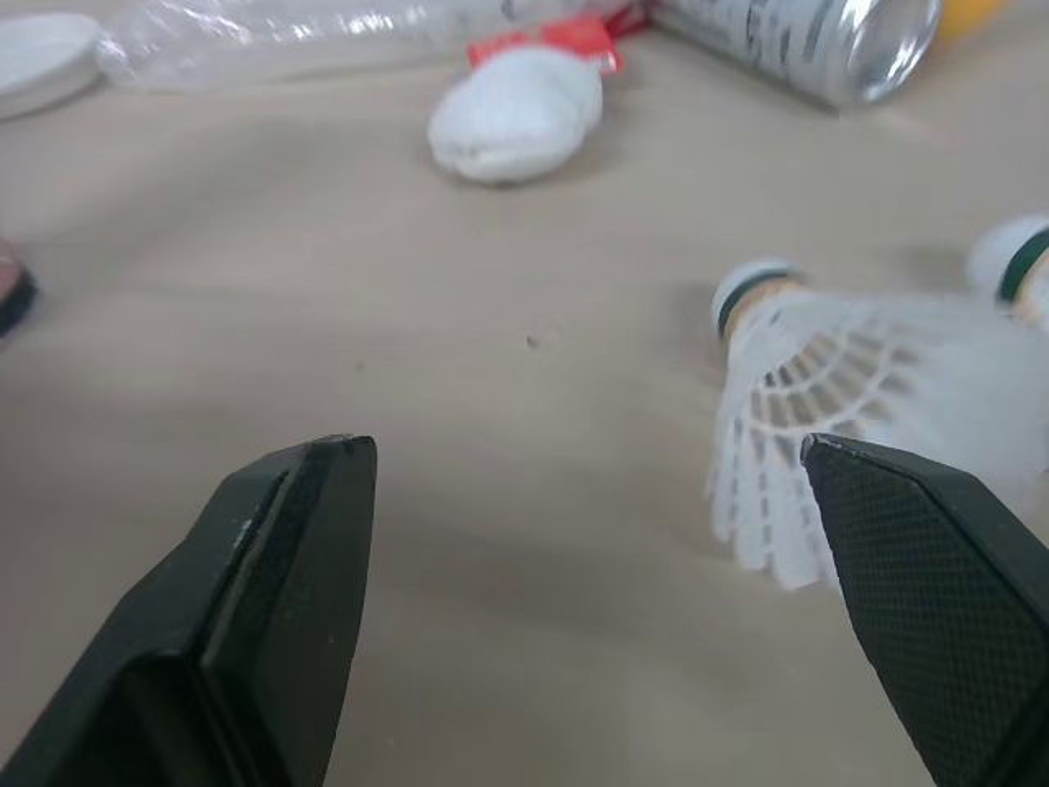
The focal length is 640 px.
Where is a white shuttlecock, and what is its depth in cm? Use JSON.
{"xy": [515, 122], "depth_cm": 24.2}
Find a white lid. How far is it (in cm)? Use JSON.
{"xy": [995, 246], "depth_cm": 18.2}
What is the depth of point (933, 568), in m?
0.070
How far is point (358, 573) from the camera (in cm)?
8.6
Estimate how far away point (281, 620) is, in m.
0.060
